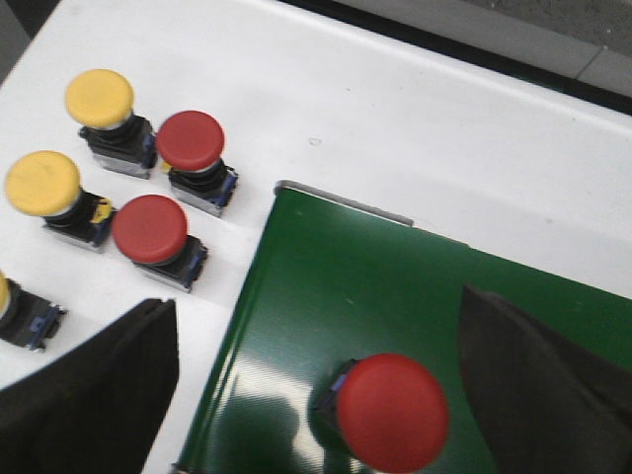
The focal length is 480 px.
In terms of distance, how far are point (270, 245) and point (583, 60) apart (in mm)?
288

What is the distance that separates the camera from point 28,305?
0.268 metres

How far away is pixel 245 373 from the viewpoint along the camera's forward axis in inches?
9.30

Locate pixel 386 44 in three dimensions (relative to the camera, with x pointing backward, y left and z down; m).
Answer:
(-0.406, -0.058, -0.142)

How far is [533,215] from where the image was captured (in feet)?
1.170

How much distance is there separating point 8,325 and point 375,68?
0.309 m

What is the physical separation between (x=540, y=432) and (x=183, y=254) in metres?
0.232

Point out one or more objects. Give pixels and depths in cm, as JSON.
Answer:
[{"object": "red mushroom-head push button", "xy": [392, 412], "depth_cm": 15.9}, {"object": "green conveyor belt", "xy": [394, 297], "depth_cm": 25.6}]

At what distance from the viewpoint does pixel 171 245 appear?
0.251 m

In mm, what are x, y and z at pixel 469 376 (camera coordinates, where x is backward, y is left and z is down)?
(-111, -35, 37)

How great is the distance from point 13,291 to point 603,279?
37.0 centimetres

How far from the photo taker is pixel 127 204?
0.256 metres

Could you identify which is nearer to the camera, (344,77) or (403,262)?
(403,262)

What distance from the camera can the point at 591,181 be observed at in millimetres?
372

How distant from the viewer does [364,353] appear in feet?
0.802

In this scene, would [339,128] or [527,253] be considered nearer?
[527,253]

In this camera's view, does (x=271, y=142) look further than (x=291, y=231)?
Yes

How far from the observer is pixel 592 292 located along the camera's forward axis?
264 millimetres
